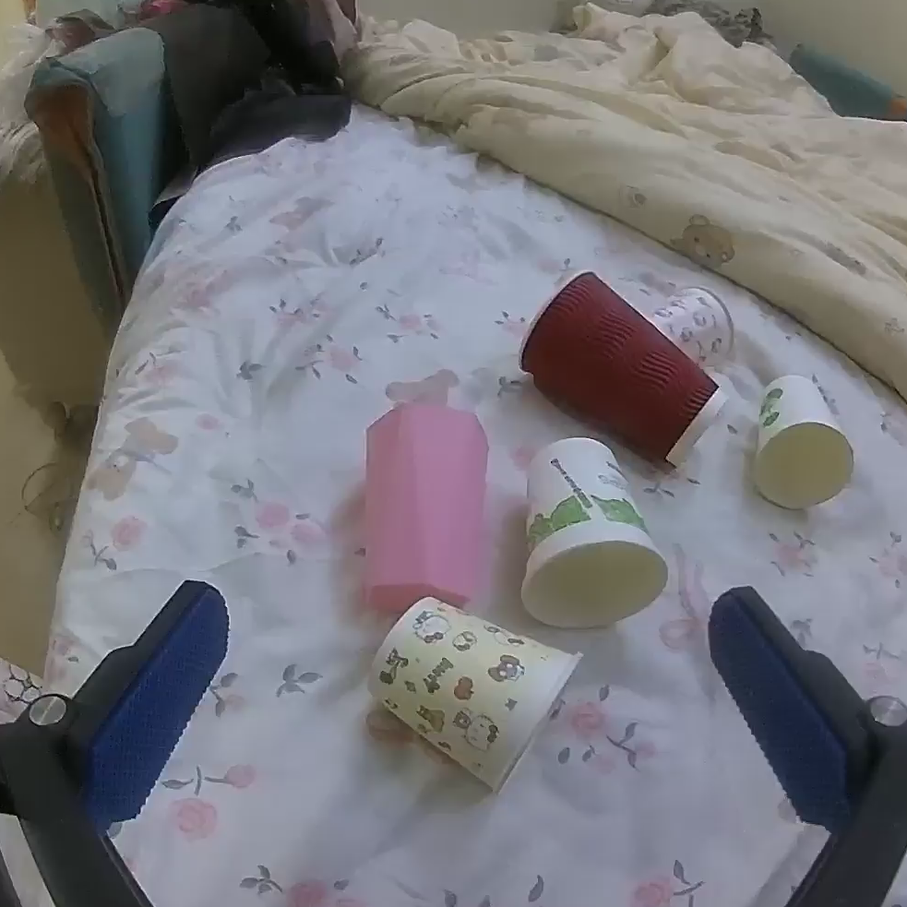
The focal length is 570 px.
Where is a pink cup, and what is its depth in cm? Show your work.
Pixel: (424, 452)
Edge pixels: (364, 506), (482, 510)
Size in the image = √((482 - 364)² + (510 - 506)²) = 118 px
Physical size ≈ 5.8 cm
Depth = focal length · physical size / size in the image = 570 · 5.8 / 118 = 28.0 cm
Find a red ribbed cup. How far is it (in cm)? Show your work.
Pixel: (593, 352)
Edge pixels: (542, 311), (694, 440)
Size in the image = √((694 - 542)² + (440 - 311)²) = 199 px
Physical size ≈ 12.8 cm
Depth = focal length · physical size / size in the image = 570 · 12.8 / 199 = 36.7 cm
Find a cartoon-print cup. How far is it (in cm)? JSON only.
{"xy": [475, 686], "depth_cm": 19.8}
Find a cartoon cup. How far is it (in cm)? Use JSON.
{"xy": [804, 456], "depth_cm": 32.5}
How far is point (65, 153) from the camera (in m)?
0.35
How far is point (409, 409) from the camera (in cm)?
29.1
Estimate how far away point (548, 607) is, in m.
0.27
